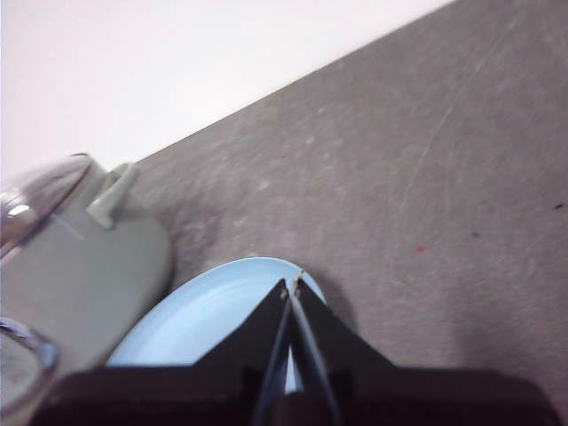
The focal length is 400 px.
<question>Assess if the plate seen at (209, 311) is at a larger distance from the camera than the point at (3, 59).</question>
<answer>No.</answer>
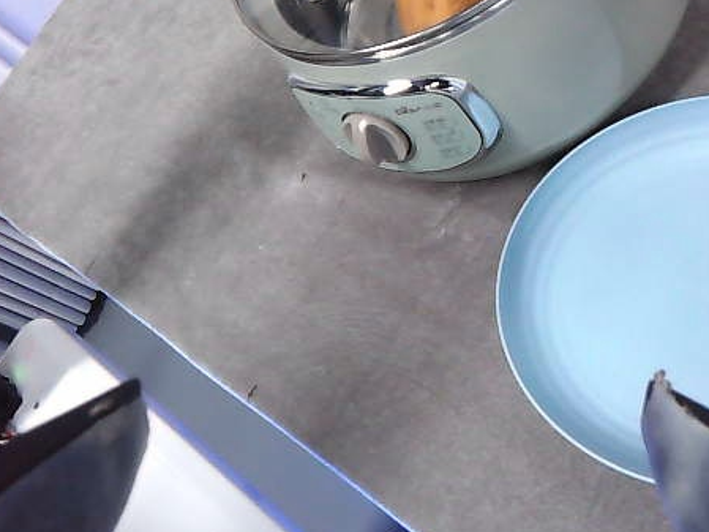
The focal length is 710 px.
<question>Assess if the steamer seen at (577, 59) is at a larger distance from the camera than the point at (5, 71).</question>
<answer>No.</answer>
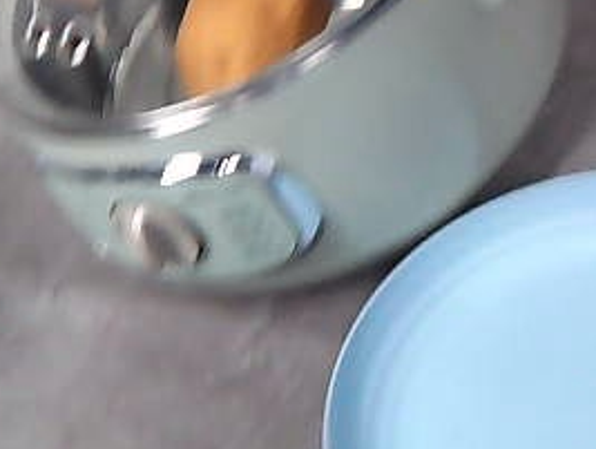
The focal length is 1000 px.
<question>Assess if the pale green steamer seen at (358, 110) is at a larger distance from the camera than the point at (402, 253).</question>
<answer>No.</answer>
